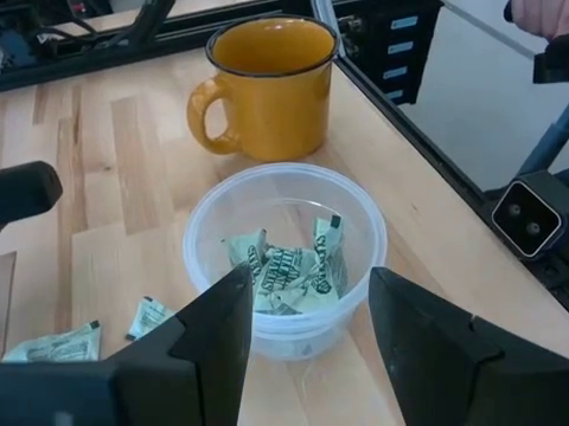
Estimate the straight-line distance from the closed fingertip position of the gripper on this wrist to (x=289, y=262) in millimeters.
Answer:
102

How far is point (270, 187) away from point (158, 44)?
1.196 ft

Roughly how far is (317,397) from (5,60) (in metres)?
0.527

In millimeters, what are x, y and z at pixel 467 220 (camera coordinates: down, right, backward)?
(6, 146, -308)

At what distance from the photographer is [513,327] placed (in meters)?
0.249

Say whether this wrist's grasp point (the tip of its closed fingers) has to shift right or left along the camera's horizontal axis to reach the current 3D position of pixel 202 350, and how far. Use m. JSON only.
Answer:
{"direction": "left", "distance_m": 0.021}

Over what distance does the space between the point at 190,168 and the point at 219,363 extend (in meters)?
0.311

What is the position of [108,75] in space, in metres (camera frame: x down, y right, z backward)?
(-0.175, -0.224, -0.483)

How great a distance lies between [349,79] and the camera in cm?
44.9

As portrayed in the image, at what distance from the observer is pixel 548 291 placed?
0.867ft

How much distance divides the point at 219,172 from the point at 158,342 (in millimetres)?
303

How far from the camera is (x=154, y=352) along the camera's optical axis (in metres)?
0.060

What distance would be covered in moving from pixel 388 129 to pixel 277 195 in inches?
7.57

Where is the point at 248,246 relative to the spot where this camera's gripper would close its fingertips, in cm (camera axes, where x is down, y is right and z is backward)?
(0.0, -2.9, -11.5)

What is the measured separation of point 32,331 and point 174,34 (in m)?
0.405

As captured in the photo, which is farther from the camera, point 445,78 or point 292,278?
point 445,78

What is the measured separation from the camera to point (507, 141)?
5.255 ft

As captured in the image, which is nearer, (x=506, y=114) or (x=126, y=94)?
(x=126, y=94)

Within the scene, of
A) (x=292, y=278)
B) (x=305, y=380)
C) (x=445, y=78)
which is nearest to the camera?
(x=292, y=278)

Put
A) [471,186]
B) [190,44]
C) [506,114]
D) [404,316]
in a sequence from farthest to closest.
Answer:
[506,114]
[190,44]
[471,186]
[404,316]

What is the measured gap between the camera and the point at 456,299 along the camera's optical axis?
26.4 centimetres

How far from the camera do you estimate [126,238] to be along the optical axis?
0.311m

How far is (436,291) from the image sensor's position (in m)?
0.268

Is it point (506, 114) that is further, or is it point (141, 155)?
point (506, 114)

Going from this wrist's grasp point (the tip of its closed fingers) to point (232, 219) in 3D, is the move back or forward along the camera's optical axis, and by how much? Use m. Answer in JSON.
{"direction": "forward", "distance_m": 0.121}

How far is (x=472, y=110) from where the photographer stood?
5.730ft

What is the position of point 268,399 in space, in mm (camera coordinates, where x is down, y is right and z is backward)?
(111, -10, -226)
